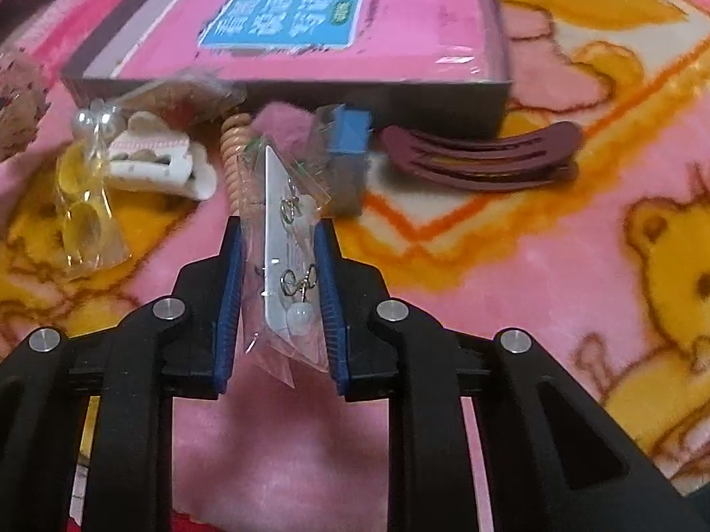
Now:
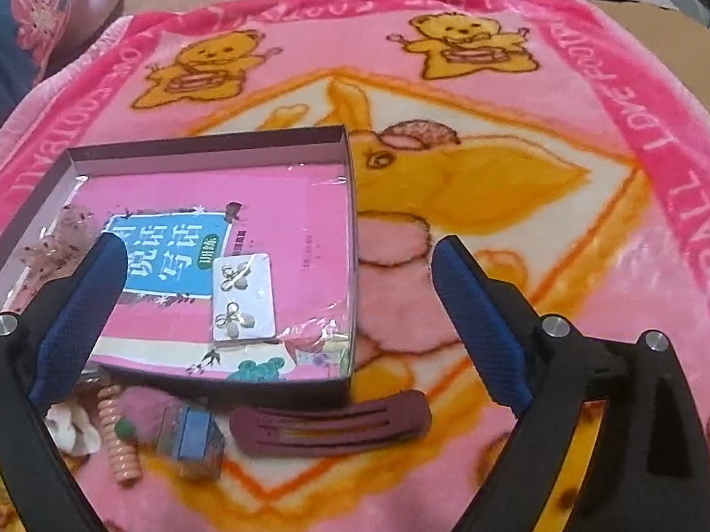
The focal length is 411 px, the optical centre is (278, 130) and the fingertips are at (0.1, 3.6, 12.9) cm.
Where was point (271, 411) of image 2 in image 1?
[420, 134]
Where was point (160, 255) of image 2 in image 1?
[290, 16]
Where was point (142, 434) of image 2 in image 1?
[282, 147]
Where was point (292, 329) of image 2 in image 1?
[434, 71]
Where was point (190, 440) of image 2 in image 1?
[349, 134]
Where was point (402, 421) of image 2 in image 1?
[557, 150]
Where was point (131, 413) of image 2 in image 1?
[268, 128]
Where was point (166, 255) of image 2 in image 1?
[297, 15]
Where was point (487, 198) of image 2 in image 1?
[600, 5]
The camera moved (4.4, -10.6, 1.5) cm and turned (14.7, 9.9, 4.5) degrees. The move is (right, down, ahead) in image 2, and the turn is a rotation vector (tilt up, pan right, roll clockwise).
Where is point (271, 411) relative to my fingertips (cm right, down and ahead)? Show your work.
Same point in image 1: (420, 134)
Lens distortion: too large to triangulate
Depth ≈ 18.9 cm
Right of the camera ≈ -0.4 cm
Down from the camera ≈ 15.6 cm
From the fingertips = (right, down, depth) − fingertips = (-0.4, 15.6, 18.9) − (0.1, 3.6, 12.9) = (-0.5, 12.0, 6.0) cm
If I closed now, would that point be between the fingertips? no
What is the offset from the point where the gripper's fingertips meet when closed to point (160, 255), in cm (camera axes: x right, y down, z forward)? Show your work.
Same point in image 1: (290, 16)
Lens distortion: too large to triangulate
Depth ≈ 30.9 cm
Right of the camera ≈ -9.5 cm
Down from the camera ≈ 10.0 cm
From the fingertips = (right, down, depth) − fingertips = (-9.5, 10.0, 30.9) − (0.1, 3.6, 12.9) = (-9.6, 6.4, 18.0) cm
If I closed now, would that point be between the fingertips? no
